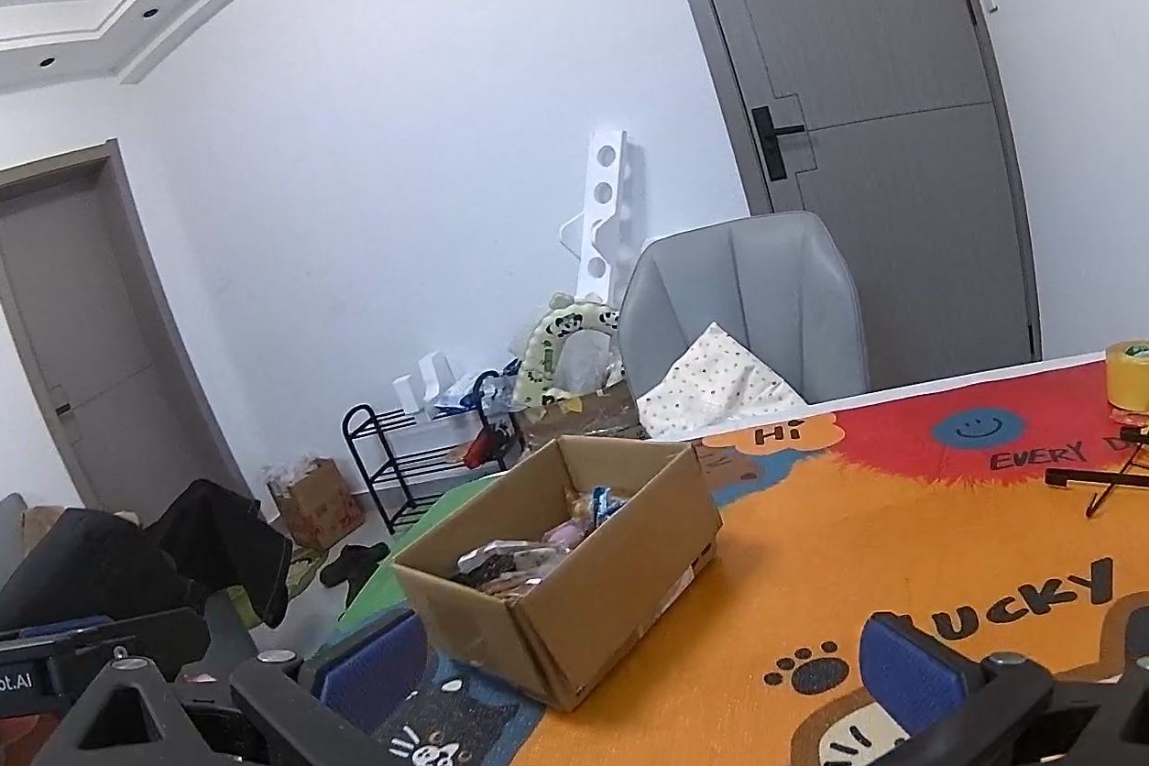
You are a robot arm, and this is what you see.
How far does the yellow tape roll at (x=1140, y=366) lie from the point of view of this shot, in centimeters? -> 52.3 centimeters
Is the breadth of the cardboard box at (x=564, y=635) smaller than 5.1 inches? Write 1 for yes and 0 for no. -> 0
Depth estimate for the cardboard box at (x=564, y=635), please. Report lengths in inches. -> 16.7 inches
